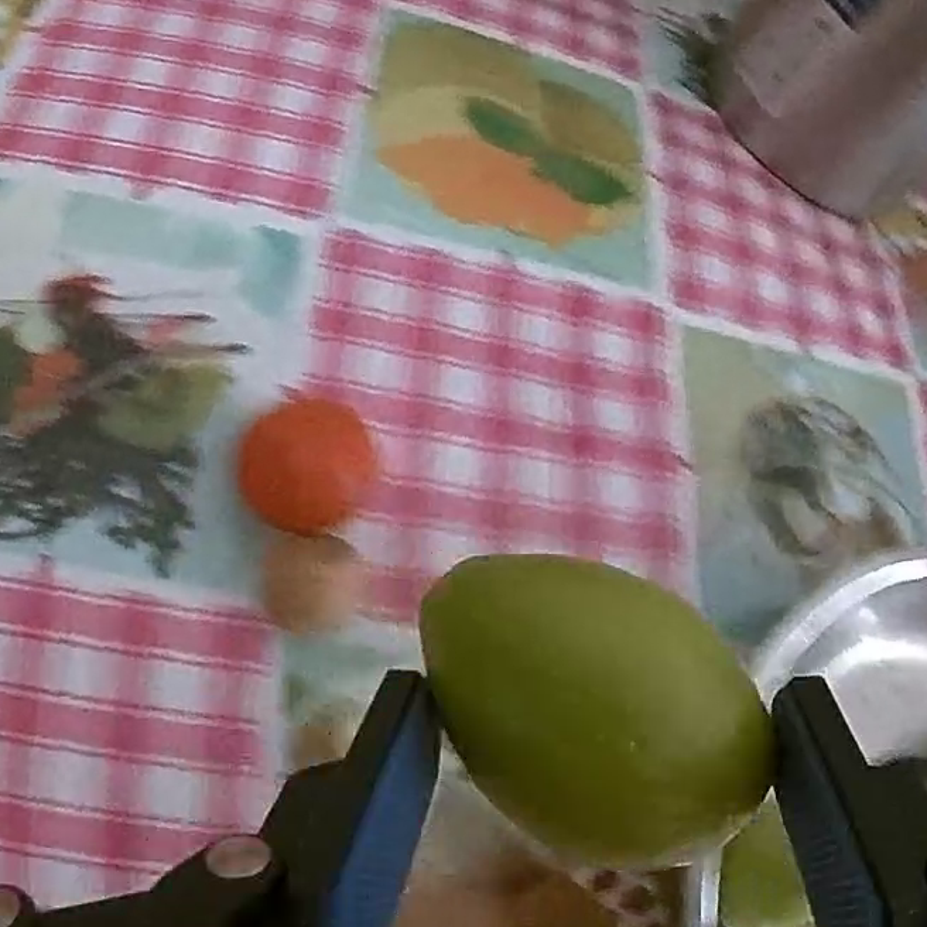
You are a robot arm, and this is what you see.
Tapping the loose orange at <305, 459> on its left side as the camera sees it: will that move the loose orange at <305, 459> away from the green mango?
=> no
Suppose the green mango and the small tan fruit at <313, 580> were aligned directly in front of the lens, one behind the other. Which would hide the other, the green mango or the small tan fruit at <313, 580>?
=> the green mango
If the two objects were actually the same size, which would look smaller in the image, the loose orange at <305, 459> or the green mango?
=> the loose orange
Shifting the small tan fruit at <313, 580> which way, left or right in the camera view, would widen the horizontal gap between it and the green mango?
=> left
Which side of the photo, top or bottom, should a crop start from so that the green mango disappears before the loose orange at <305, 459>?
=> bottom
